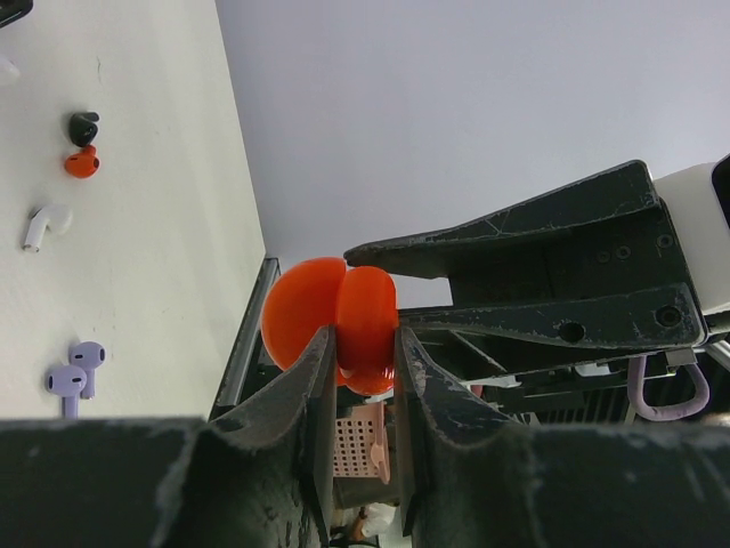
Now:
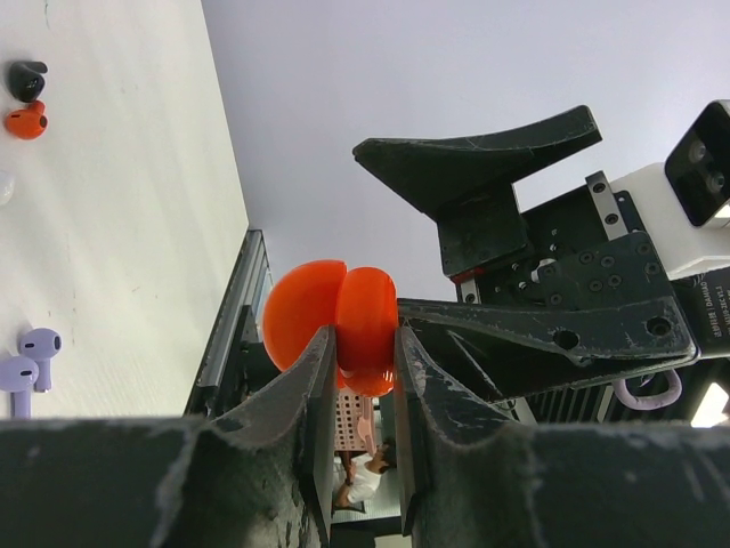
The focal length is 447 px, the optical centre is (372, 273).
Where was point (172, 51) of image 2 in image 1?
[200, 96]
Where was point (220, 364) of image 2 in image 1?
[238, 385]
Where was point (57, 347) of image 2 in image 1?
[102, 359]
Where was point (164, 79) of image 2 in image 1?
[192, 121]
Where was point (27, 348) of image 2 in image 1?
[77, 359]
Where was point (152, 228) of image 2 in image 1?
[179, 256]
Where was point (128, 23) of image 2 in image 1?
[163, 74]
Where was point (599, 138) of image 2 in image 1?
moved
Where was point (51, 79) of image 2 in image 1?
[102, 126]
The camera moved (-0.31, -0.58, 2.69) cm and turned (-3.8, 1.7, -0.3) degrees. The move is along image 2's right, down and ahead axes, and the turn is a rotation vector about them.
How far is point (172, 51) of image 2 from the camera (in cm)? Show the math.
Same point in image 1: (200, 96)
Lens distortion: small
Corrected for the turn = (200, 96) rotated by (3.8, -1.7, 0.3) degrees = (180, 57)
Disparity in x = 180 - 172 = 8 px, too small to triangulate
Estimated depth: about 44.4 cm
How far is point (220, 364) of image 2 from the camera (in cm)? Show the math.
Same point in image 1: (238, 385)
Lens distortion: small
Corrected for the turn = (238, 385) rotated by (3.8, -1.7, 0.3) degrees = (225, 354)
Disparity in y = 354 - 364 = -10 px
Pixels from centre = 354 - 273 = 81 px
Depth = (focal length * move down - pixels from centre * move ahead) / disparity = (447 * (-0.58) - 81 * 2.69) / (-10) = (-259.26 - 217.89) / (-10) = -477.15 / (-10) = 47.7 cm
